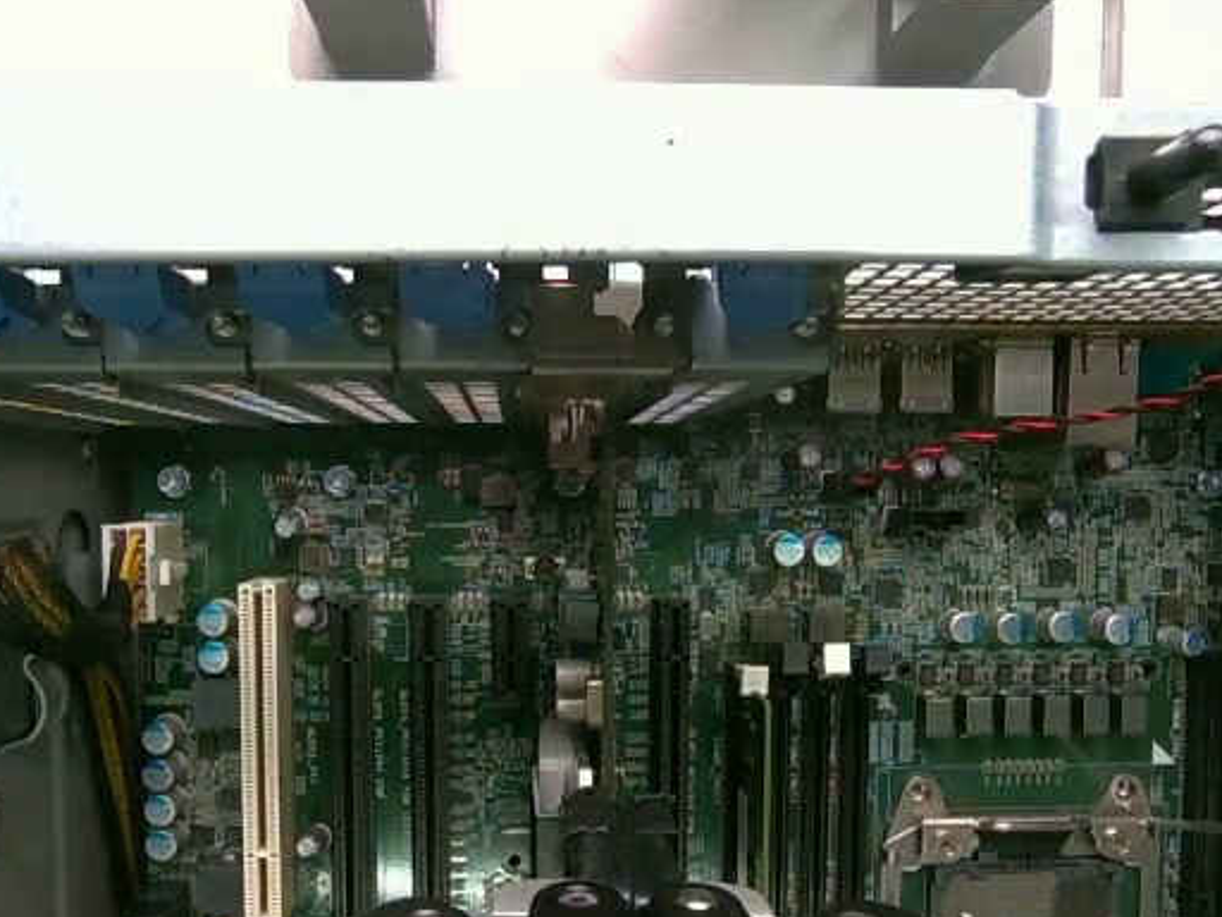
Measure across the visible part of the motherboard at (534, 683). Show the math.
Actual span ≈ 27.5 cm
Edge pixels: (141, 671), (1186, 705)
Span in the image = √((1186 − 141)² + (705 − 671)²) = 1046 px
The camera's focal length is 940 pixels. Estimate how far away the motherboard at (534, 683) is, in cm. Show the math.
Distance = focal length × actual span ÷ span in the image = 940 × 27.5 ÷ 1046 = 24.7 cm
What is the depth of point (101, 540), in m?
0.231
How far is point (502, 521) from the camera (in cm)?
24.1
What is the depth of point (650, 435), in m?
0.242
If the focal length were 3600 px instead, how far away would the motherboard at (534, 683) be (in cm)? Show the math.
Distance = focal length × actual span ÷ span in the image = 3600 × 27.5 ÷ 1046 = 94.6 cm
